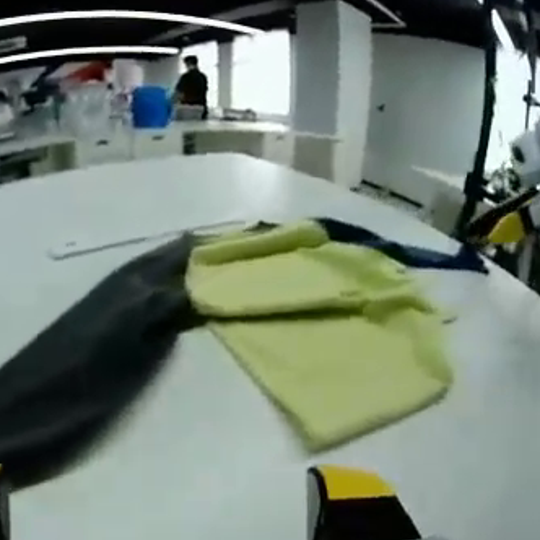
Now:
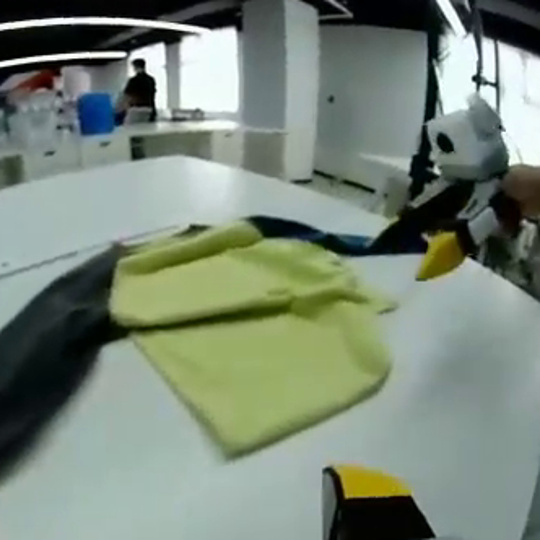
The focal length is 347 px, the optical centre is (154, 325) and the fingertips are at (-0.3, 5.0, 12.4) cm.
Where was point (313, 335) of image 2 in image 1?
[384, 339]
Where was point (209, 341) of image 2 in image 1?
[286, 336]
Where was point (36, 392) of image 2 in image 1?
[111, 374]
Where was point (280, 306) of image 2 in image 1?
[352, 308]
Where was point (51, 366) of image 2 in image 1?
[130, 347]
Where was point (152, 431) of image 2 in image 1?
[235, 421]
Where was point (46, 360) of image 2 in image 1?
[126, 339]
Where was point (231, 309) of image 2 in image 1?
[306, 307]
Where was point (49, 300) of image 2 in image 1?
[127, 279]
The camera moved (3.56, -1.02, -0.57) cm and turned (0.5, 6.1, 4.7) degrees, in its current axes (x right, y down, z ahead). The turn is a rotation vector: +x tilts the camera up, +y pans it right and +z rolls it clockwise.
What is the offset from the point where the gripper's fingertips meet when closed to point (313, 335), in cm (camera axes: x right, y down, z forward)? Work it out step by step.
In image 1: (384, 339)
Lens distortion: too large to triangulate
Depth by eye ~ 28.9 cm
Right of the camera ~ 14.2 cm
Down from the camera ~ 0.9 cm
Offset = (right, down, depth) - fingertips = (14.2, 0.9, 28.9) - (-0.3, 5.0, 12.4) = (14.5, -4.1, 16.5) cm
Would the fingertips close on that exact spot? no
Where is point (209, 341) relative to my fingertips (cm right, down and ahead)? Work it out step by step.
In image 1: (286, 336)
Lens distortion: too large to triangulate
Depth by eye ~ 28.9 cm
Right of the camera = (x - centre x) * depth / focal length = (209 - 154) * 28.9 / 347 = 4.6 cm
Down from the camera = (y - centre y) * depth / focal length = (341 - 325) * 28.9 / 347 = 1.3 cm
Offset = (right, down, depth) - fingertips = (4.6, 1.3, 28.9) - (-0.3, 5.0, 12.4) = (4.9, -3.7, 16.5) cm
Would the fingertips close on that exact spot? no
